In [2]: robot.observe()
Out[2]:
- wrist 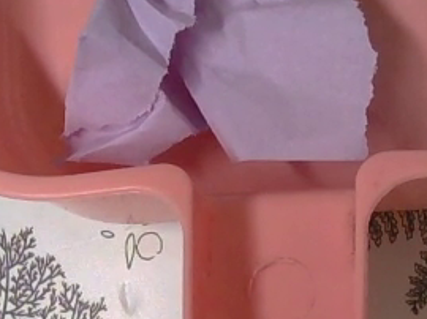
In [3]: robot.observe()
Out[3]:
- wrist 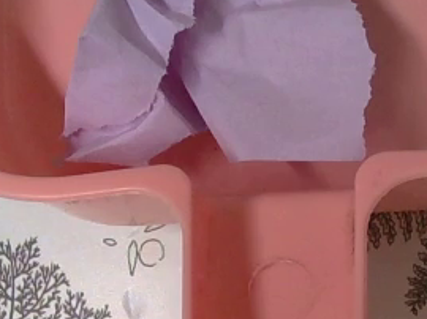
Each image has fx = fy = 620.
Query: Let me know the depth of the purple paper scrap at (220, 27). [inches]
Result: The purple paper scrap at (220, 27) sits 4.6 inches from the camera.
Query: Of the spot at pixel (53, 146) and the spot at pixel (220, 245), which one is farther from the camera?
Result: Between the spot at pixel (220, 245) and the spot at pixel (53, 146), the more distant from the lens is the spot at pixel (53, 146).
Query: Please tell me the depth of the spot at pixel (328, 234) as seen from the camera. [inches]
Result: The distance between the lens and the spot at pixel (328, 234) is 3.5 inches.
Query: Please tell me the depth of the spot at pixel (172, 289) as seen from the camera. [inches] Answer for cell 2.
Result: Judging by eye, the spot at pixel (172, 289) is 5.1 inches from the camera.
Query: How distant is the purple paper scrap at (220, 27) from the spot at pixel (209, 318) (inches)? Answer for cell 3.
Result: The 3D distance between the spot at pixel (209, 318) and the purple paper scrap at (220, 27) comes to 2.2 inches.
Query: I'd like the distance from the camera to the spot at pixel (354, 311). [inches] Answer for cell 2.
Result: The estimated depth of the spot at pixel (354, 311) from the camera is 3.2 inches.
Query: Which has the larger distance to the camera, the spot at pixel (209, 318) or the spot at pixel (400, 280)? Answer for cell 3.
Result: Given the spot at pixel (209, 318) and the spot at pixel (400, 280), the farther one from the lens is the spot at pixel (400, 280).
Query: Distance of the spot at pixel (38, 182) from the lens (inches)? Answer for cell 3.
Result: From the lens, the spot at pixel (38, 182) is about 3.8 inches away.
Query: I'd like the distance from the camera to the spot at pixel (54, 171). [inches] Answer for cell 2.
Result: The distance from the camera to the spot at pixel (54, 171) comes out to 5.1 inches.
